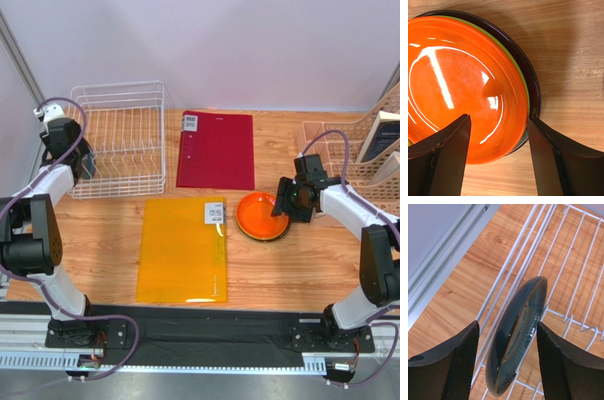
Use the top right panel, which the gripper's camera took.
[request] Question for the scene: gripper goes 0.72 inches ahead in its facing direction — is the orange plate at pixel (449, 85) still beyond it?
[reply] yes
[request] Is the orange plate at pixel (449, 85) leftward or rightward of the gripper?
[reply] Going by the photo, left.
